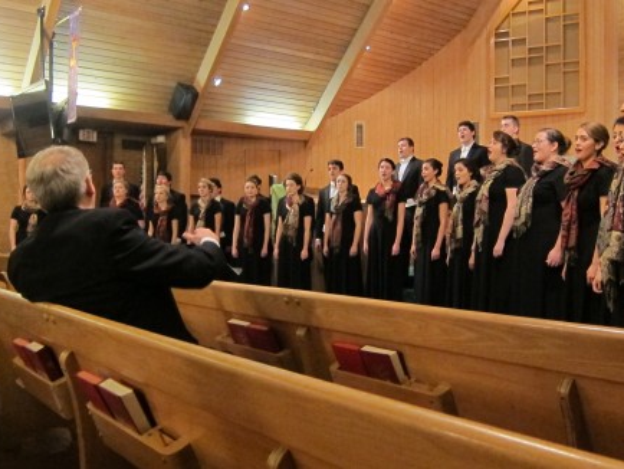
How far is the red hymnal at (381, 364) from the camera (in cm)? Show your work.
Edges: (360, 348), (407, 380)
True size ≈ 12.3 cm
Size in pixels = sqrt((407 - 360)^2 + (380 - 348)^2) = 57 px
Focal length ≈ 660 px
Depth = focal length * true size / size in pixels = 660 * 12.3 / 57 = 142.4 cm
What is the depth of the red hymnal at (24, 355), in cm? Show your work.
Edges: (13, 339), (39, 372)
True size ≈ 11.7 cm
Size in pixels = sqrt((39 - 13)^2 + (372 - 339)^2) = 42 px
Depth = focal length * true size / size in pixels = 660 * 11.7 / 42 = 183.9 cm
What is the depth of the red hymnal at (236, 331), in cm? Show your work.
Edges: (238, 318), (238, 344)
True size ≈ 7.3 cm
Size in pixels = 344 - 318 = 26 px
Depth = focal length * true size / size in pixels = 660 * 7.3 / 26 = 185.3 cm
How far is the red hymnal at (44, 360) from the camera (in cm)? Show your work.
Edges: (36, 341), (51, 380)
True size ≈ 11.1 cm
Size in pixels = sqrt((51 - 36)^2 + (380 - 341)^2) = 42 px
Depth = focal length * true size / size in pixels = 660 * 11.1 / 42 = 174.4 cm
